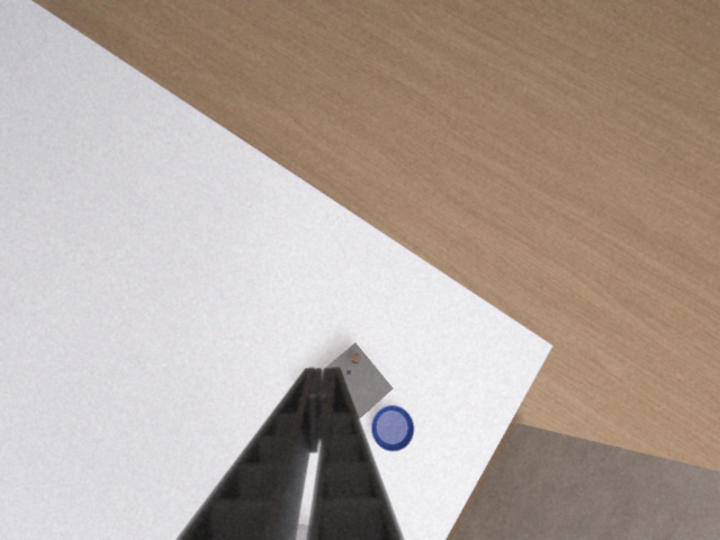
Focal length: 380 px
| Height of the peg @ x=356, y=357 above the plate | 41 millimetres |
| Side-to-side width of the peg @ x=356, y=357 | 10 millimetres |
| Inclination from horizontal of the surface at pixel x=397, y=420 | 2° |
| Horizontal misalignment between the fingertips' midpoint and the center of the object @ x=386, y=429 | 78 millimetres |
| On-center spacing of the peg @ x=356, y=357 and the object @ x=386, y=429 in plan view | 94 millimetres |
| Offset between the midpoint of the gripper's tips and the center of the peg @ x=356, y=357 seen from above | 34 millimetres |
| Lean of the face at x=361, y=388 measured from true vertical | 90° |
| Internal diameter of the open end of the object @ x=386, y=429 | 52 millimetres |
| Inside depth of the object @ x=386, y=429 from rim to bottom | 9 millimetres |
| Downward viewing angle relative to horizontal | 73° |
